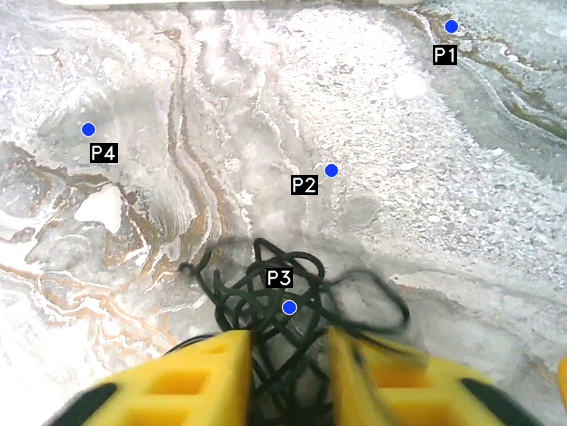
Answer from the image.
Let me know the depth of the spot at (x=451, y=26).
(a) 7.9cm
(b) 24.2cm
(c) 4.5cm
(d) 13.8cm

d

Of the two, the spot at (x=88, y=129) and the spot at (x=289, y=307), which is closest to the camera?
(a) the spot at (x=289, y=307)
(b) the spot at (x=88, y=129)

a

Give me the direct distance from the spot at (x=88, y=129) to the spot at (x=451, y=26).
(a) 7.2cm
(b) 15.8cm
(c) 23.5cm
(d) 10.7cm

b

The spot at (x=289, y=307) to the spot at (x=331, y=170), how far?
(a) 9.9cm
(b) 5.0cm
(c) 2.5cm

b

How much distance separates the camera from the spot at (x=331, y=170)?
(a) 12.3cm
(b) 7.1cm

a

